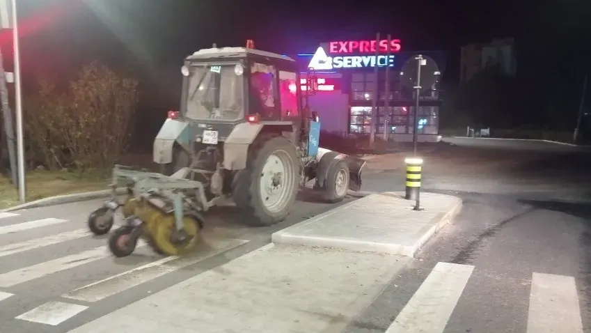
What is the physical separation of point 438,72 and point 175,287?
22.6 ft

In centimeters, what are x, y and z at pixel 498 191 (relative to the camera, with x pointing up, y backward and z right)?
(-70, -1412, 560)

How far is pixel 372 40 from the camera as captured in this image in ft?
129

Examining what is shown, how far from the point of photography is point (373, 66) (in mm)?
39500

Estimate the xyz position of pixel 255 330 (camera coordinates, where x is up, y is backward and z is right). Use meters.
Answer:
(-1.50, -4.70, -0.37)

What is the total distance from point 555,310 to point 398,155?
21472mm

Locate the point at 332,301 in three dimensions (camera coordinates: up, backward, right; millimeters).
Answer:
(-1433, -5453, 393)

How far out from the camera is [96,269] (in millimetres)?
6438

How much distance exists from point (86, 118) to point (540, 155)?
78.6 ft

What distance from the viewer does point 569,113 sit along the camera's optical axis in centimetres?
5916

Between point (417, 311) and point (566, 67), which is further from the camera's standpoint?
point (566, 67)

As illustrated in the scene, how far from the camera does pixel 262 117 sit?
905 centimetres

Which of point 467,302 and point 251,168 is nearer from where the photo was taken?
point 467,302

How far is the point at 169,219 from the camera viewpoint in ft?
22.6

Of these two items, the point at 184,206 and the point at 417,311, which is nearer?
the point at 417,311

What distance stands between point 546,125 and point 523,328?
61161mm

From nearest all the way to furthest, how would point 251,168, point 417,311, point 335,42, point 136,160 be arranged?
point 417,311 → point 251,168 → point 136,160 → point 335,42

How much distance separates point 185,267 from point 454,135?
57364 mm

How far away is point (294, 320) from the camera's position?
4938 mm

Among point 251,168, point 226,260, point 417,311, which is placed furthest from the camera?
point 251,168

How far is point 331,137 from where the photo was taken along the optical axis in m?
31.3

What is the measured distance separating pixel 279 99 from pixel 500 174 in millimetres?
11915

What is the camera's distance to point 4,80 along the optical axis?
1095cm
